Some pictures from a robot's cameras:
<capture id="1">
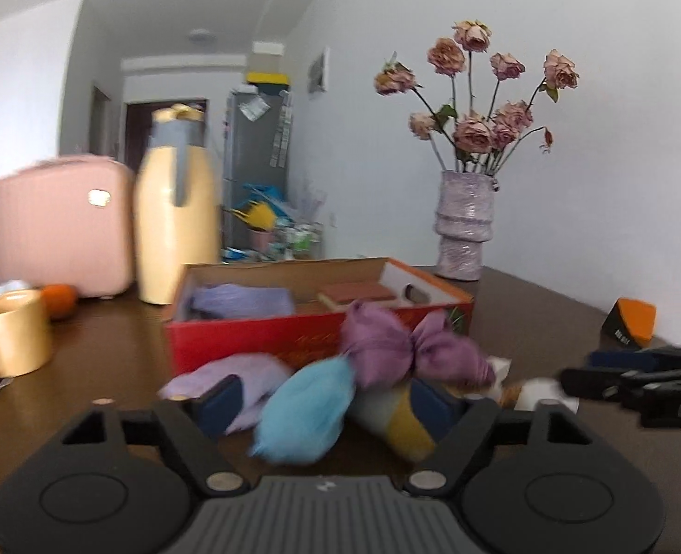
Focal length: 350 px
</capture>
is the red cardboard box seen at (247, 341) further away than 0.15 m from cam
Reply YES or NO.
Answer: YES
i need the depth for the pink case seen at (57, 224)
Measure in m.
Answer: The depth at the pink case seen at (57, 224) is 0.41 m.
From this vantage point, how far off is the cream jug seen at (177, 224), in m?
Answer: The cream jug seen at (177, 224) has a depth from the camera of 0.46 m.
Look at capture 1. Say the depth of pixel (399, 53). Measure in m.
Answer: Pixel (399, 53) lies at roughly 1.22 m from the camera.
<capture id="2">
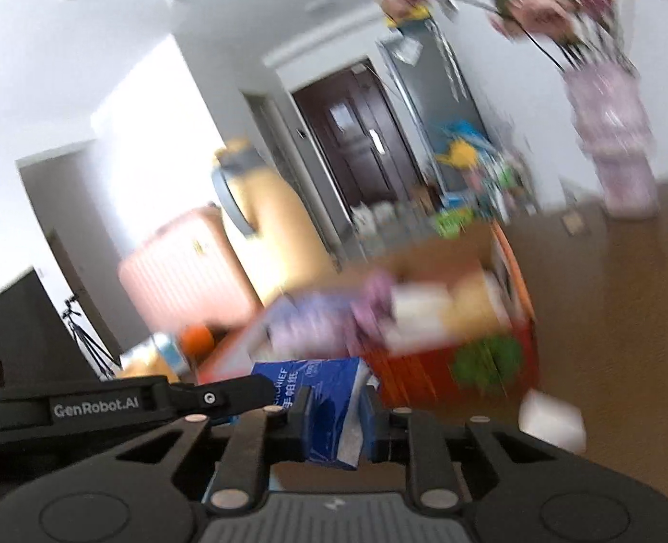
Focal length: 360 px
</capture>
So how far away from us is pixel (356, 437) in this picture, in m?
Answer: From the lens, pixel (356, 437) is about 0.13 m away.
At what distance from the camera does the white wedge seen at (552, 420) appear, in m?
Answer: The distance from the camera to the white wedge seen at (552, 420) is 0.18 m.
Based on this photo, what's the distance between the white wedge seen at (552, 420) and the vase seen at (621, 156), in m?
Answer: Taking depth into account, the white wedge seen at (552, 420) and the vase seen at (621, 156) are 0.42 m apart.
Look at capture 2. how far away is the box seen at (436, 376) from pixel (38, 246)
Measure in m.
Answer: Pixel (38, 246) and the box seen at (436, 376) are 3.11 m apart.
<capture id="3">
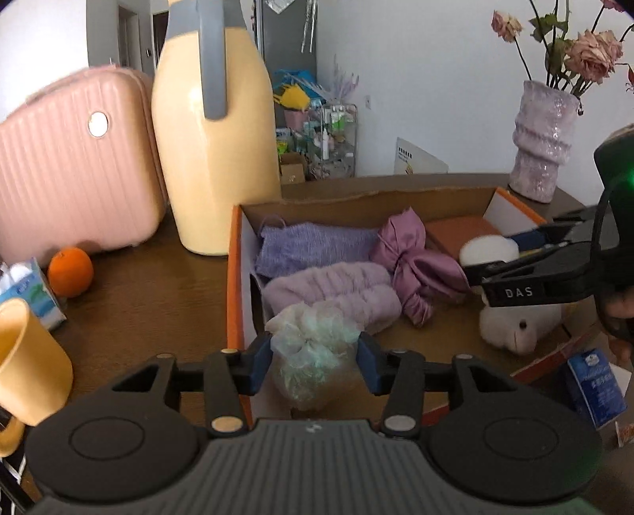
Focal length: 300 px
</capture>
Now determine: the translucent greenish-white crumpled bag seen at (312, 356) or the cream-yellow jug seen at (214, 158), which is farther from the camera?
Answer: In terms of distance to the camera, between the translucent greenish-white crumpled bag seen at (312, 356) and the cream-yellow jug seen at (214, 158) the larger belongs to the cream-yellow jug.
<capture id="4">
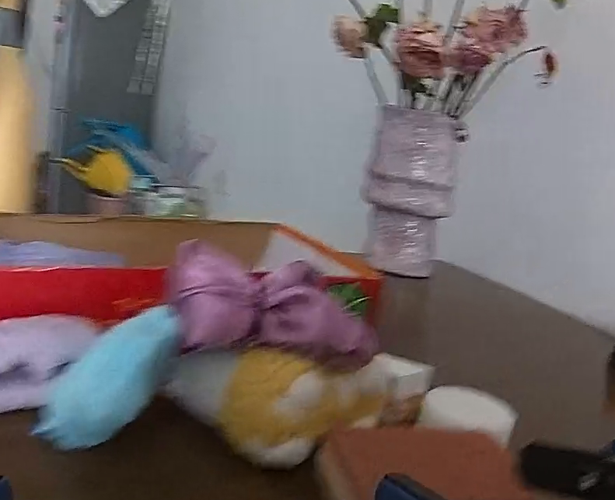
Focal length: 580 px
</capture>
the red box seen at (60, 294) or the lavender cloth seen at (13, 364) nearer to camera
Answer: In the depth comparison of the red box seen at (60, 294) and the lavender cloth seen at (13, 364), the closer one is the lavender cloth.
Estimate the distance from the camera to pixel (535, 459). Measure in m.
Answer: Measured from the camera, pixel (535, 459) is 0.19 m away.
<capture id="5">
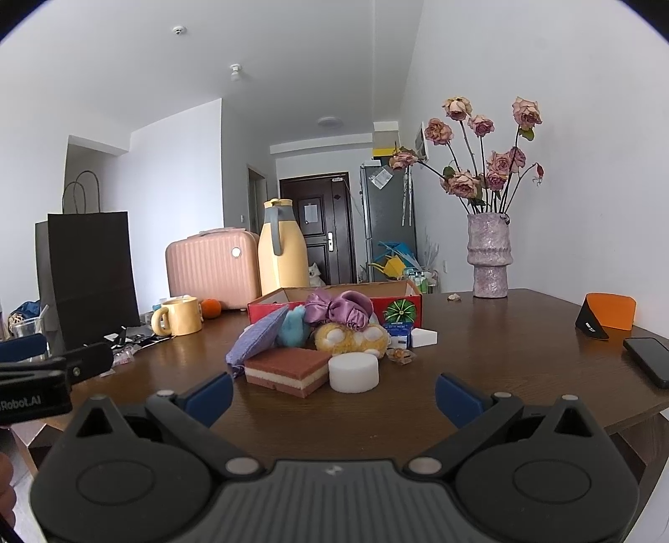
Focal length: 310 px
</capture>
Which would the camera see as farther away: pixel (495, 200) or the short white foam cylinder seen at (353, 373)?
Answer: For pixel (495, 200) versus the short white foam cylinder seen at (353, 373), the deeper object is pixel (495, 200).
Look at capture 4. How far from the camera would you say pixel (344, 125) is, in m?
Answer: From the lens, pixel (344, 125) is about 1.41 m away.
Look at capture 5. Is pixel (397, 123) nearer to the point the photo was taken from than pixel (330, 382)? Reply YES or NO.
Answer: NO
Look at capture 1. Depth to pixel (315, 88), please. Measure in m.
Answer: Measured from the camera, pixel (315, 88) is 2.15 m away.
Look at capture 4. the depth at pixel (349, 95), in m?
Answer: From where the picture was taken, pixel (349, 95) is about 1.38 m away.
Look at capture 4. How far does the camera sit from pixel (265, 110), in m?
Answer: Seen from the camera, pixel (265, 110) lies at a depth of 1.80 m.
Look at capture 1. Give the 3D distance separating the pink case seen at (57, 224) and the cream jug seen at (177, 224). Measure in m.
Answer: The pink case seen at (57, 224) and the cream jug seen at (177, 224) sit about 0.21 m from each other.
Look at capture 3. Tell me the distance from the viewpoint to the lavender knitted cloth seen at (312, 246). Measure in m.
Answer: Measured from the camera, the lavender knitted cloth seen at (312, 246) is 0.26 m away.
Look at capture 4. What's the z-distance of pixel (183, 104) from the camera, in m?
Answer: The estimated depth of pixel (183, 104) from the camera is 2.59 m.
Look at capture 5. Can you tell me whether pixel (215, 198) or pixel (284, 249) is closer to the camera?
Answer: Pixel (215, 198) and pixel (284, 249) differ in depth, and the closer of them is pixel (284, 249).
